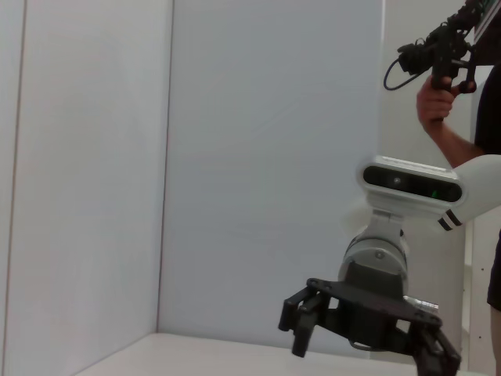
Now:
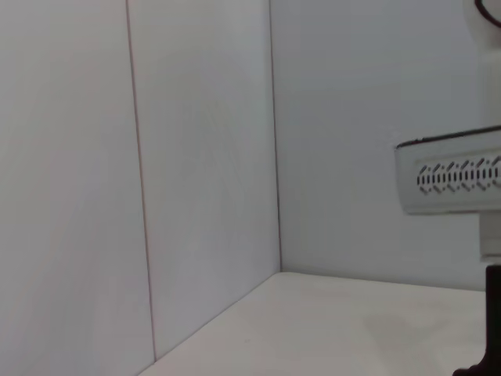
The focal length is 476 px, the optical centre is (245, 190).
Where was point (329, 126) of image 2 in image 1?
[215, 188]
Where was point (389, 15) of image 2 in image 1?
[273, 95]
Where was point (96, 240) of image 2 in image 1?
out of view
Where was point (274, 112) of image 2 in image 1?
[164, 170]
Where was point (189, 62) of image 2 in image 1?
[81, 107]
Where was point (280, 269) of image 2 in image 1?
[156, 330]
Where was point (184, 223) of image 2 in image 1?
[54, 266]
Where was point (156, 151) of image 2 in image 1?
[32, 187]
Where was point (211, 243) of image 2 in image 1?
[82, 291]
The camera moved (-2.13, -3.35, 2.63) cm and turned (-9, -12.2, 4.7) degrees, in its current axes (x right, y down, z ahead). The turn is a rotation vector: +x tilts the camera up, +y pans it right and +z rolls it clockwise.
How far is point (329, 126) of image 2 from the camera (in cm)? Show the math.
Match in image 1: (215, 188)
Lens distortion: small
With the camera's turn undone = (215, 188) rotated by (9, 12.2, -4.7) degrees = (314, 110)
Disparity in y = 110 − 126 = -16 px
Pixels from centre = 110 − 190 = -80 px
Depth = (focal length × move down − pixels from centre × move ahead) / disparity = (476 × (-3.35) − (-80) × 2.63) / (-16) = (-1594.6 − (-210.4)) / (-16) = -1384.2 / (-16) = 86.5 cm
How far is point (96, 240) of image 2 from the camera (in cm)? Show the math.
Match in image 1: out of view, so can't triangulate
Depth by eye ≈ 49.2 cm
